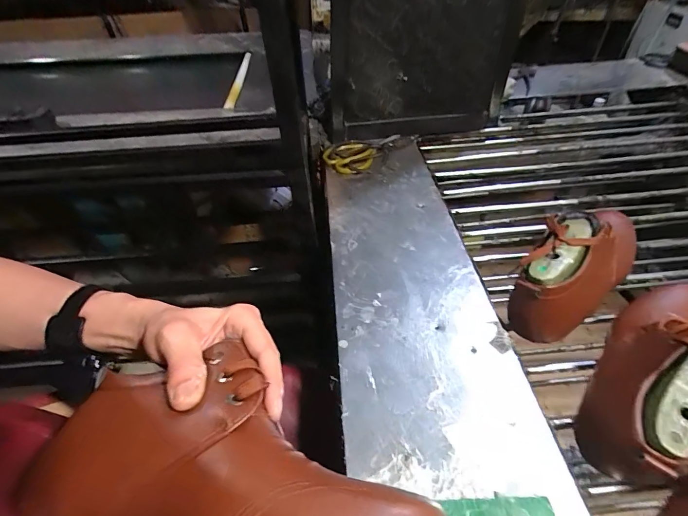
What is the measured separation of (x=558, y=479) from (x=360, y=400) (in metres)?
0.198

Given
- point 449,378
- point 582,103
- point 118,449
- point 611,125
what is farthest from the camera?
point 582,103

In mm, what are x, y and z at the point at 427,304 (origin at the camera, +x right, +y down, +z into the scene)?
(116, 65, 506)

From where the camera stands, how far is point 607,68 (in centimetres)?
109.9

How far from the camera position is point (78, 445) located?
0.234 metres

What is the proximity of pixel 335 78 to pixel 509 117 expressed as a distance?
0.484m

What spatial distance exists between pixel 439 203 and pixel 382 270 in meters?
0.216

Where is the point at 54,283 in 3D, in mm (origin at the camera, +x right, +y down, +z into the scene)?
(-302, 27, 379)

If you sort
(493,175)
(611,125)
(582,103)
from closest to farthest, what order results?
(493,175), (611,125), (582,103)

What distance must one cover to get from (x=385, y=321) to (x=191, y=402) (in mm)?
296

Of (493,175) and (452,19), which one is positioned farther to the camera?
(493,175)

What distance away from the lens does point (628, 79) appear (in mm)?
1120

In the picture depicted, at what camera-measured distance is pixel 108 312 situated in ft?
1.132

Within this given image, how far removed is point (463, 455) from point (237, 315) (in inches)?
10.31

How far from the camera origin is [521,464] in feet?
1.150

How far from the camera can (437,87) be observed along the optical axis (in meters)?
0.815

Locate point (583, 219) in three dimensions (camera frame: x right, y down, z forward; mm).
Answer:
(308, -50, 467)

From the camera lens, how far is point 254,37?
1.329 m

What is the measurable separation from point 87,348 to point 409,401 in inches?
13.11

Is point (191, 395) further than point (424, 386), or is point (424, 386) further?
point (424, 386)

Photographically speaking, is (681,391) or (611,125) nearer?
(681,391)

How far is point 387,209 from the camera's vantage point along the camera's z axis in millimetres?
686

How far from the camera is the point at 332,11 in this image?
0.835m
